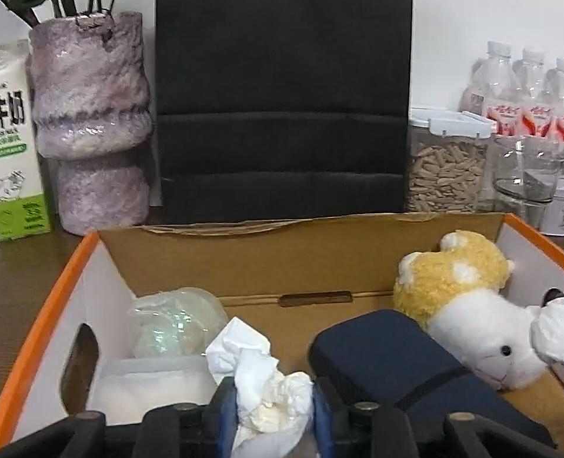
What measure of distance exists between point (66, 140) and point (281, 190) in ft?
0.752

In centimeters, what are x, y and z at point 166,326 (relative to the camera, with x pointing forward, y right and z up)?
(22.2, -6.1, -5.1)

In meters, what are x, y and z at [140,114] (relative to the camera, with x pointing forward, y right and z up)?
(0.444, -0.150, 0.125)

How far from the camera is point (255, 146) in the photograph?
1.443ft

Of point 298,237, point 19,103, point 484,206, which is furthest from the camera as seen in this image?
point 484,206

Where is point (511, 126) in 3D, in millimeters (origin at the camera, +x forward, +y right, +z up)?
(499, 292, 138)

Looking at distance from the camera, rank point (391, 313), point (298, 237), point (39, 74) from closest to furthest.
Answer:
point (391, 313), point (298, 237), point (39, 74)

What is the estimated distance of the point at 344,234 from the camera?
32.6cm

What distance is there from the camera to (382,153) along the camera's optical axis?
448 millimetres

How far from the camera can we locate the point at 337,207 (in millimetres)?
466

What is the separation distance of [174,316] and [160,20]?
0.996 ft

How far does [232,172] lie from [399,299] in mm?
231

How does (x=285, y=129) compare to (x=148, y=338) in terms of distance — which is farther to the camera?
(x=285, y=129)

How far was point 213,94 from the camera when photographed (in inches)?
16.46

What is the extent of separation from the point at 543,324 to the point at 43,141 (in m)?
0.464

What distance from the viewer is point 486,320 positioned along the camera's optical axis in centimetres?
24.2

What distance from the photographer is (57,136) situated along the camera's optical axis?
0.401 meters

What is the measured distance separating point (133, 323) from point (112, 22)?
0.999 feet

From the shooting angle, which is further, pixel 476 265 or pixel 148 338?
pixel 476 265

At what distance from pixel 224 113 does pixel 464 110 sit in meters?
0.327

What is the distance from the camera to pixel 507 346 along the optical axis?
228mm

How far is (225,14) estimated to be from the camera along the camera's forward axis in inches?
15.34

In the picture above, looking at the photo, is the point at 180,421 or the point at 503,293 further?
the point at 503,293
